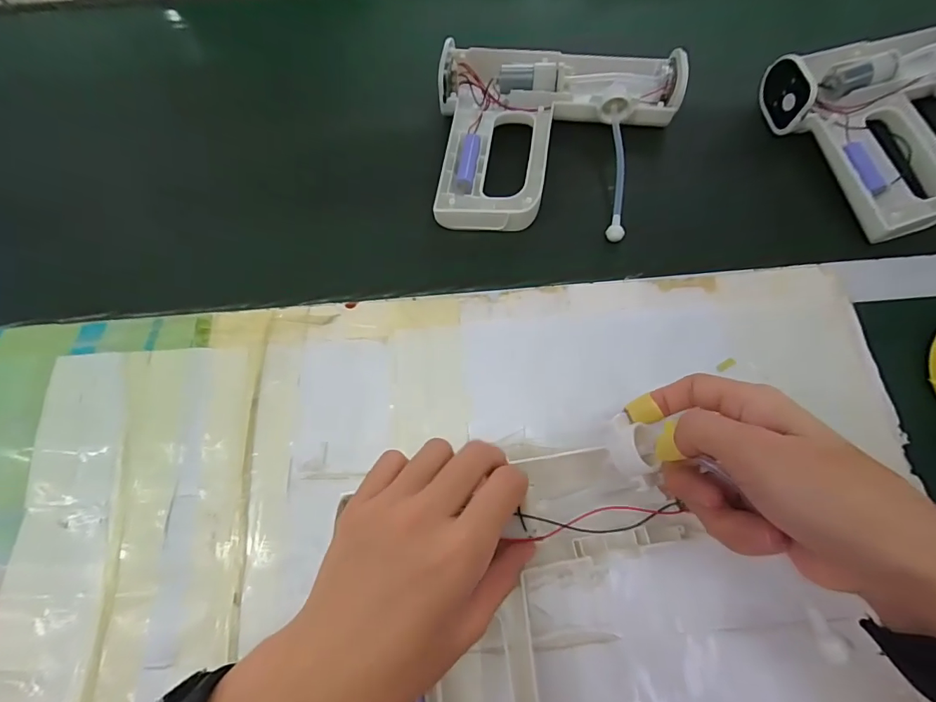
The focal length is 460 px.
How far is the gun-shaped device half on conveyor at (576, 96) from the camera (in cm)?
40.3
